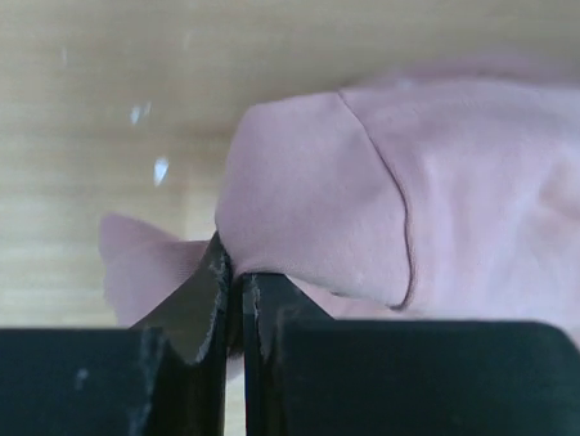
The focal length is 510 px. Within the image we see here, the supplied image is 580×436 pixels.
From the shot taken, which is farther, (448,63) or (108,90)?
(448,63)

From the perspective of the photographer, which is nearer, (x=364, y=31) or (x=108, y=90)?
(x=108, y=90)

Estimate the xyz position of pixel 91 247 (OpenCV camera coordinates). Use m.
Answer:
(-0.137, 0.021, 0.342)

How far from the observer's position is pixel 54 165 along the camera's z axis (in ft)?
1.080

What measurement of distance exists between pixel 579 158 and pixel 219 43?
0.806ft

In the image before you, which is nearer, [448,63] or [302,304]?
[302,304]

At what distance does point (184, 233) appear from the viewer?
1.165 ft

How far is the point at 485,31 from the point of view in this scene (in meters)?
0.380

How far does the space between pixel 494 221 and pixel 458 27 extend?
0.155 m

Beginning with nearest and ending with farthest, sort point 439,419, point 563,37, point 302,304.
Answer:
point 439,419 → point 302,304 → point 563,37

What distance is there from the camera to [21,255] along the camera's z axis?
33.2cm

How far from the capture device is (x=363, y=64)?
0.364 metres

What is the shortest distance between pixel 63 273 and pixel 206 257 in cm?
25.7

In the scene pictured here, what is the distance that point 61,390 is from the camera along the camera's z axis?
0.101 feet

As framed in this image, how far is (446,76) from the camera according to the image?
0.373 m

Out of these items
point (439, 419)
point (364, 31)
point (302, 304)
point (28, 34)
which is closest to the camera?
point (439, 419)

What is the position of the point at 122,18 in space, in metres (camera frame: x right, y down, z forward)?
(-0.113, -0.135, 0.325)

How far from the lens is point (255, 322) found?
8.6 cm

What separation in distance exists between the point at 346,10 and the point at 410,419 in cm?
36.4

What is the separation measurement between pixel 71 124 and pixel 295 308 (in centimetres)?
28.9

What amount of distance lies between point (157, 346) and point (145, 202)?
12.66 inches

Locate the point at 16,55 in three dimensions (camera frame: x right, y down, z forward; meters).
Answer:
(-0.181, -0.107, 0.314)

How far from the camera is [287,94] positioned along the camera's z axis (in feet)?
1.167
